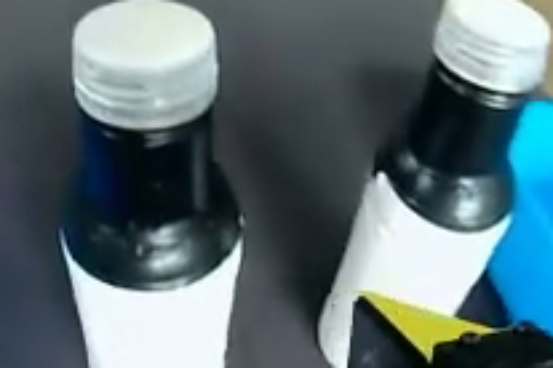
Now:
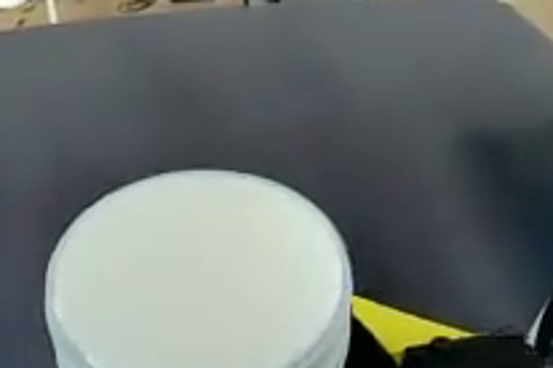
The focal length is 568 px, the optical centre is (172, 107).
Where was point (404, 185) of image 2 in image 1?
[308, 106]
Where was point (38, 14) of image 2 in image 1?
out of view
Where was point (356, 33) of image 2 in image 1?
out of view
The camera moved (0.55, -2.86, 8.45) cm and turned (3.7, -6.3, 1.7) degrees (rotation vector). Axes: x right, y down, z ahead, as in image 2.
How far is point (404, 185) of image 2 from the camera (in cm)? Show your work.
Same point in image 1: (308, 106)
Lens distortion: too large to triangulate
Estimated depth ≈ 36.0 cm
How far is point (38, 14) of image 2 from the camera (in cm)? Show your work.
Same point in image 1: out of view, so can't triangulate
Estimated depth ≈ 269.7 cm
